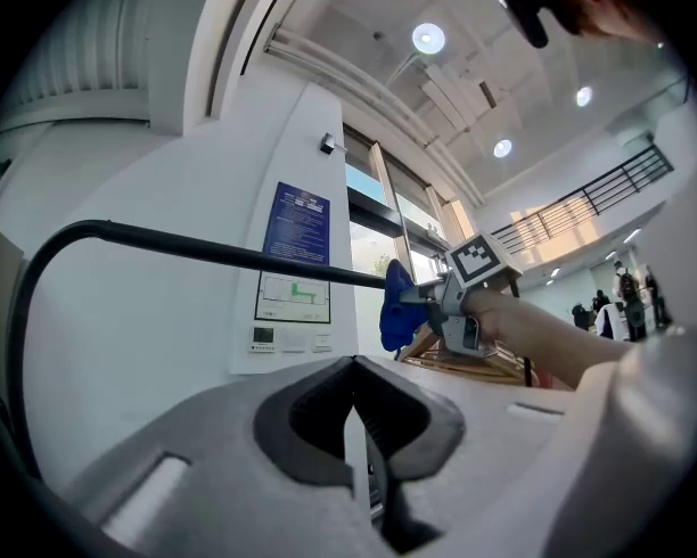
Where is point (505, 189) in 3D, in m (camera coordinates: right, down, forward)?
(4.532, -2.602, 3.557)

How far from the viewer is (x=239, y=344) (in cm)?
49.1

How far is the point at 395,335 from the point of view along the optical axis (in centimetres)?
29.2

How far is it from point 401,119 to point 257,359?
151.46 inches

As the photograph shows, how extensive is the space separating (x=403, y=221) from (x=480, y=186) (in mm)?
4413

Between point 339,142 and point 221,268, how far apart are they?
1.387 metres

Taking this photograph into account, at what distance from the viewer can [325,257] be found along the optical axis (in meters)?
0.786

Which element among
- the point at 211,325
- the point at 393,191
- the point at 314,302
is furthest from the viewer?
the point at 393,191

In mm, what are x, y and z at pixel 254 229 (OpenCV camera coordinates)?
(-382, -200, 636)

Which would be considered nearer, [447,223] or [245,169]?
[245,169]

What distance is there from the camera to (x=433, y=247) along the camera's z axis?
2.308 meters

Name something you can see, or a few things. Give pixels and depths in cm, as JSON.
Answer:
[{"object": "pole", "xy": [206, 249], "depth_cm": 17.2}, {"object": "cloth", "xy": [399, 305], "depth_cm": 29.4}]

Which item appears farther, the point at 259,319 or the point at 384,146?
the point at 384,146

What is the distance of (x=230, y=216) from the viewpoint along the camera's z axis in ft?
1.980

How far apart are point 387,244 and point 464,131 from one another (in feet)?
13.159

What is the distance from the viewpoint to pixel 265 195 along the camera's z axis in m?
0.708

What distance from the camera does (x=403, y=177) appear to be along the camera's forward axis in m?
3.163

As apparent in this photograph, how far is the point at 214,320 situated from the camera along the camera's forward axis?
479 millimetres
